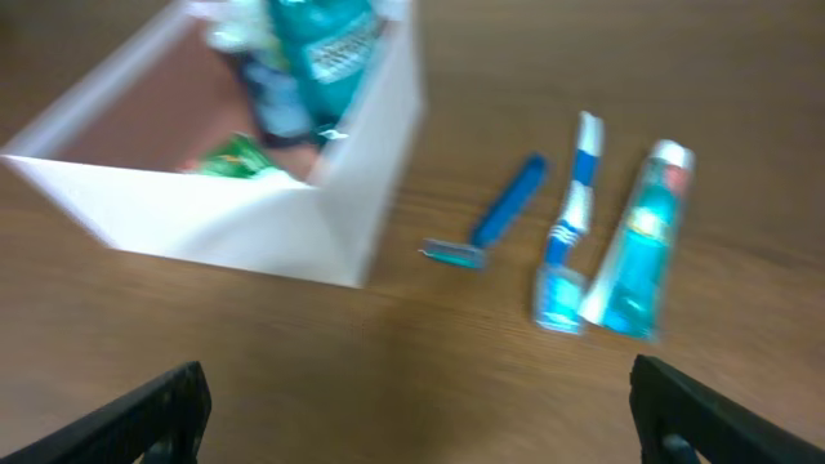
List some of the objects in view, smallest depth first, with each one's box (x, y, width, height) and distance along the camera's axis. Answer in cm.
- teal toothpaste tube: [580, 140, 114, 199]; 22.7 cm
- blue toothbrush: [534, 112, 69, 221]; 23.2 cm
- teal bottle: [269, 0, 109, 126]; 26.3 cm
- blue razor: [420, 153, 128, 116]; 27.6 cm
- white box: [3, 0, 421, 286]; 29.2 cm
- green packet: [180, 133, 100, 46]; 31.2 cm

